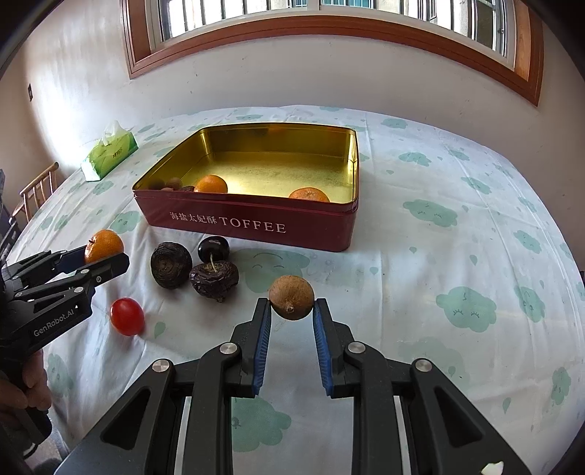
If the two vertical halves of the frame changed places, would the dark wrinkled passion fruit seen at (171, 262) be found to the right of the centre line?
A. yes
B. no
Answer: A. yes
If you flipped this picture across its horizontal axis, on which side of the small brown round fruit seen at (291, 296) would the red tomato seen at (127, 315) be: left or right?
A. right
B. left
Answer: B. left
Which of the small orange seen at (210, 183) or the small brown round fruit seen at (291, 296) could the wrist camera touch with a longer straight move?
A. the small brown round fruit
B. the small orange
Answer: B. the small orange
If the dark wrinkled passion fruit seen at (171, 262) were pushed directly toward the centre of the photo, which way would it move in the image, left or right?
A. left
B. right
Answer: B. right
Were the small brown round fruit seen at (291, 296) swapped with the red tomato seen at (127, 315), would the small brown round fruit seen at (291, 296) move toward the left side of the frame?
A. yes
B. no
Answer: A. yes
